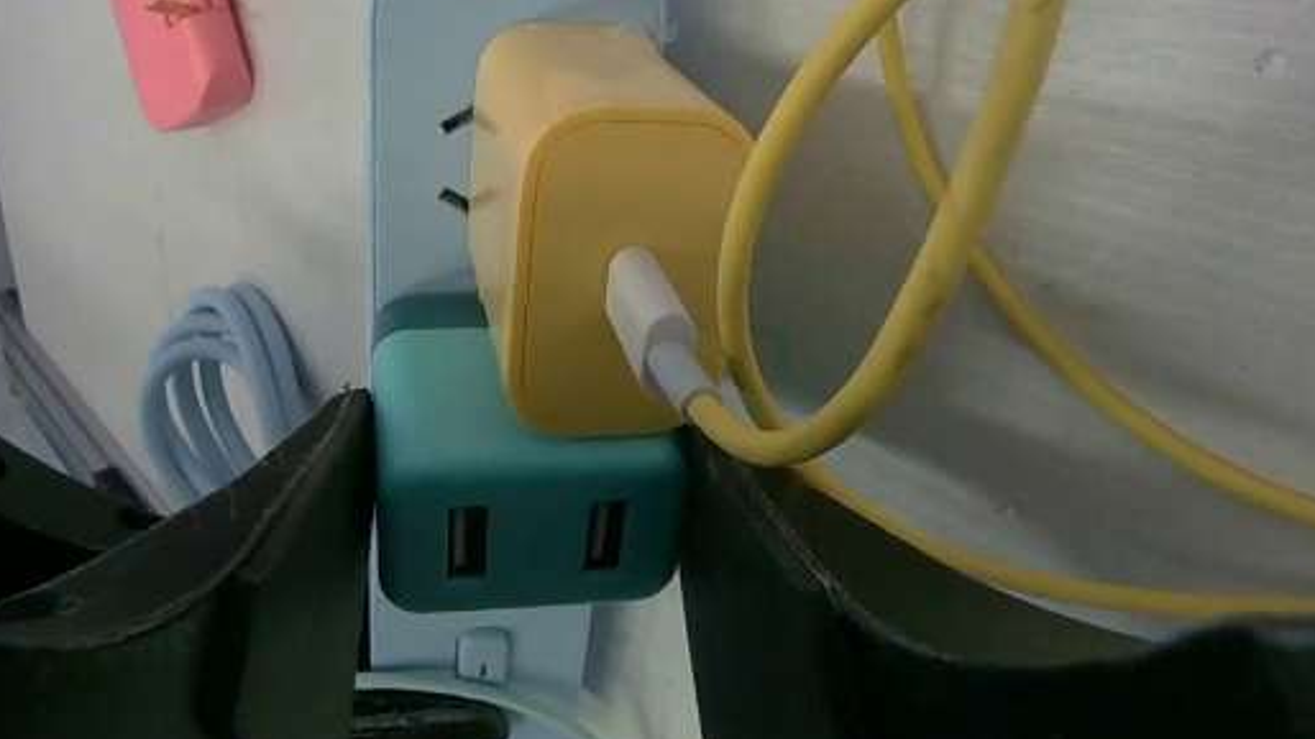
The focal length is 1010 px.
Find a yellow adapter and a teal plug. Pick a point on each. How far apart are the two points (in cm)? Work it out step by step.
Yellow adapter: pixel (599, 154), depth ≈ 11.3 cm
Teal plug: pixel (502, 515), depth ≈ 12.5 cm
Offset in the image plane ≈ 4.5 cm
Depth offset = 12.5 - 11.3 = 1.2 cm
Straight-line distance = √(offset in the image plane² + depth offset²) = √(4.5² + 1.2²) = 4.7 cm
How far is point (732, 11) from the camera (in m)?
0.15
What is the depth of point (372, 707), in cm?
19.4
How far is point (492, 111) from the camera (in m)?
0.13
